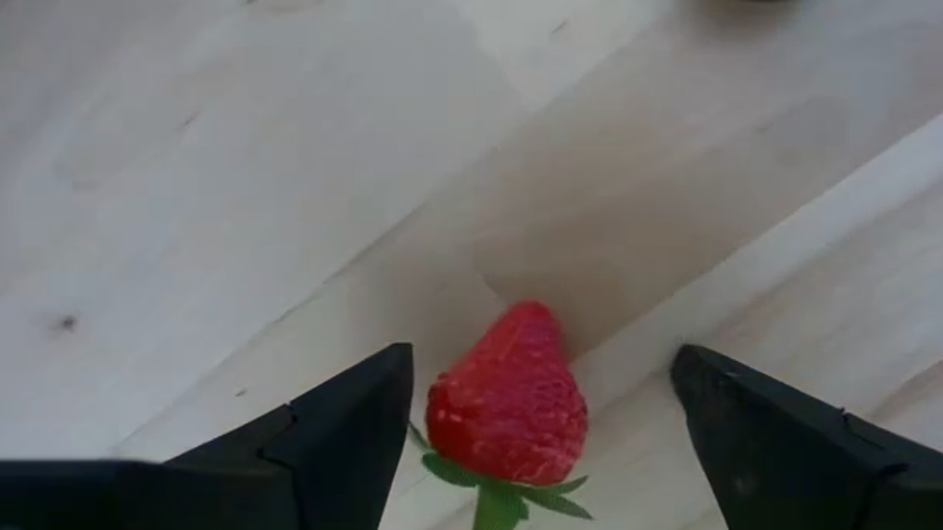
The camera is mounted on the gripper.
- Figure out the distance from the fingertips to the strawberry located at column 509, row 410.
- around 2.0 cm
